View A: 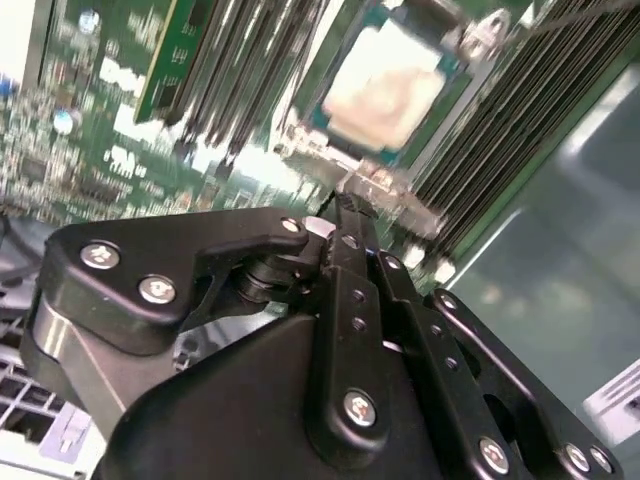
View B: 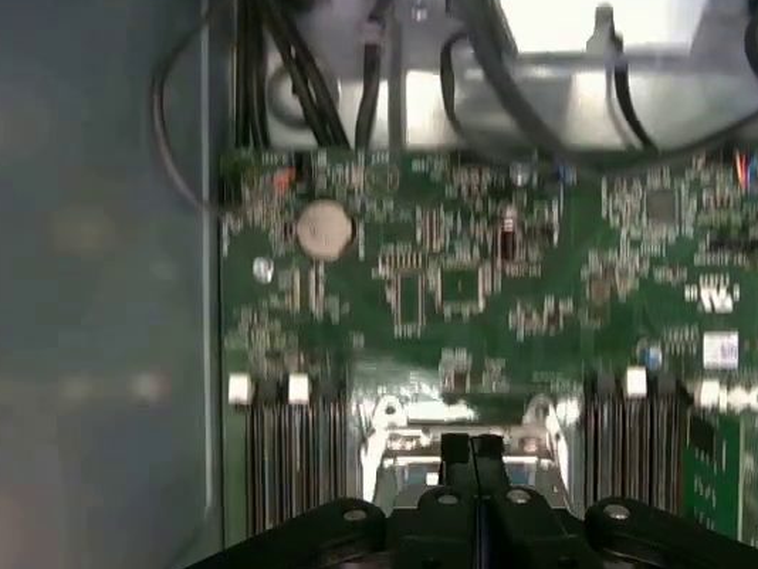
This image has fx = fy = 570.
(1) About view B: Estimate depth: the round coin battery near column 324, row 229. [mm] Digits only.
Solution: 201
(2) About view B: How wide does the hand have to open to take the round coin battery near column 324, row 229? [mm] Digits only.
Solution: 21
